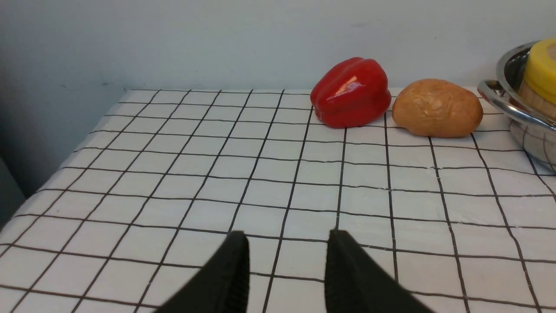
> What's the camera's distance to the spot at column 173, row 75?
62.8 centimeters
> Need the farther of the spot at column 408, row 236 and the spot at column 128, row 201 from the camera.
the spot at column 128, row 201
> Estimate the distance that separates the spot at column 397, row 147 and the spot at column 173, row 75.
37.4 centimeters
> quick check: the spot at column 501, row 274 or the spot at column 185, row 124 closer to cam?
the spot at column 501, row 274
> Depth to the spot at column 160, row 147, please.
49.1 centimeters
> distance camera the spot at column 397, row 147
45.0 centimeters
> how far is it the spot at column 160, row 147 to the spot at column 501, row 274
38.5 centimeters
